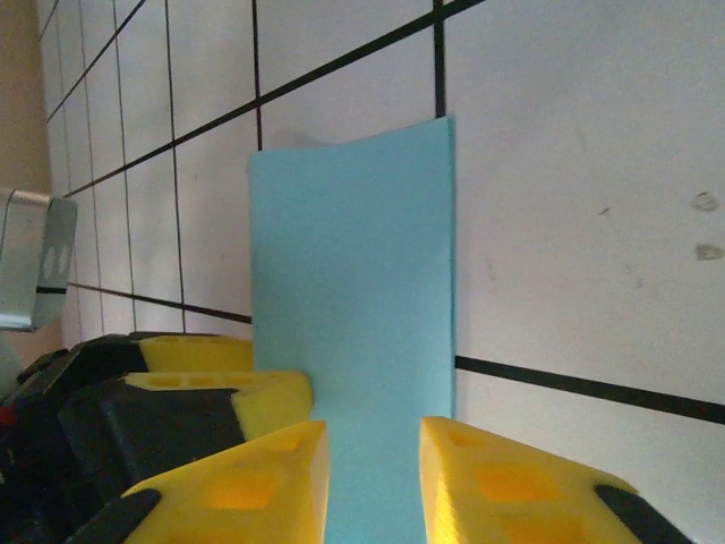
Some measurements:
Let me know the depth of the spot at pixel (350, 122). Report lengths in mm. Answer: 157 mm
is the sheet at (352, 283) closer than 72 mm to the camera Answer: no
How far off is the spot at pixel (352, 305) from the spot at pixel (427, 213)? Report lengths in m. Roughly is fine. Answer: 0.05 m
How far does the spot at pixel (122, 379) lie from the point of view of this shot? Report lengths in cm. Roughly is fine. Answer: 14 cm
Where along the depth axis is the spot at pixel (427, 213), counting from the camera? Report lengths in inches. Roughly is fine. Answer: 5 in
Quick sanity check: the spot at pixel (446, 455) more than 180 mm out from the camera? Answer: no
